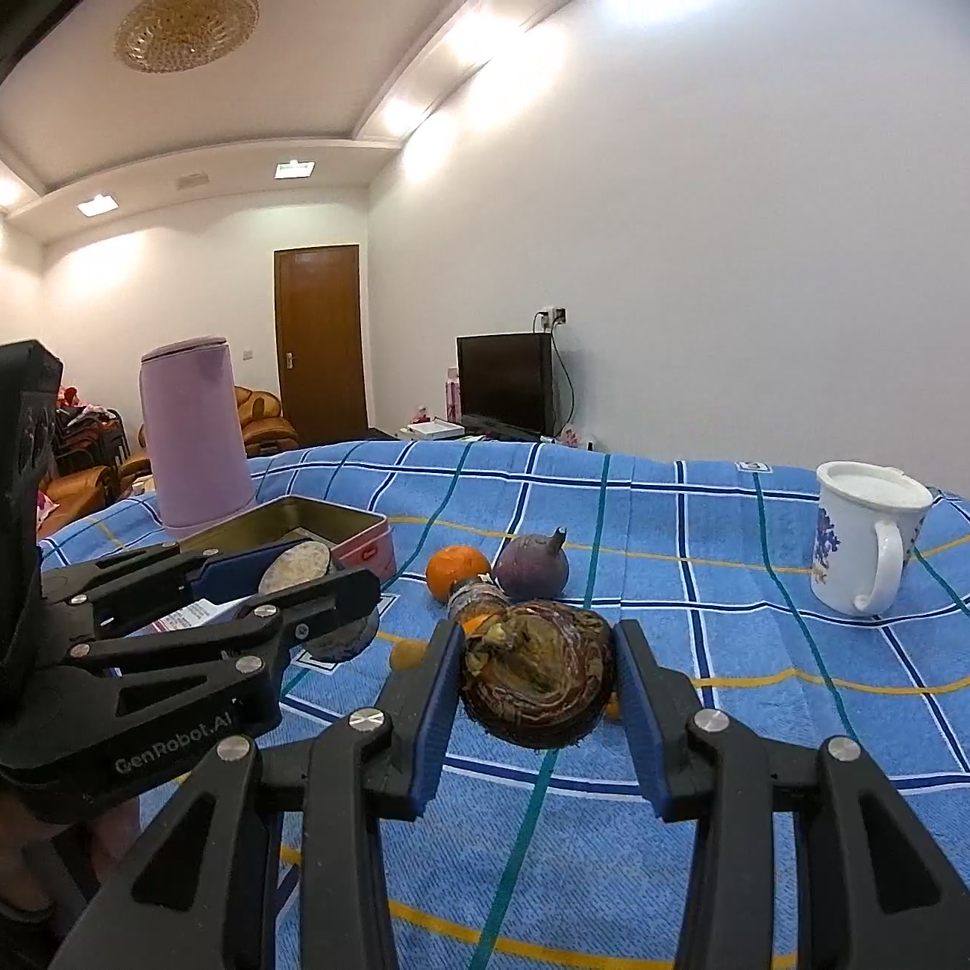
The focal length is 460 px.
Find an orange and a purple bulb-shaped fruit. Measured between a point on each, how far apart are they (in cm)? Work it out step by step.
Orange: at (452, 564), depth ≈ 31.6 cm
Purple bulb-shaped fruit: at (530, 567), depth ≈ 30.5 cm
Gap in the image plane ≈ 5.5 cm
Depth gap = 31.6 - 30.5 = 1.1 cm
Straight-line distance = sqrt(gap in the image plane^2 + depth gap^2) = sqrt(5.5^2 + 1.1^2) = 5.6 cm
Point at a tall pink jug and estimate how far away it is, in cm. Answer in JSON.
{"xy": [186, 385], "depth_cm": 39.1}
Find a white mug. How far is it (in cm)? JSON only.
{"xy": [871, 509], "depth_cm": 24.7}
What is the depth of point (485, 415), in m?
2.28
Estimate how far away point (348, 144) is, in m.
2.59
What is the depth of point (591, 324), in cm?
173.4
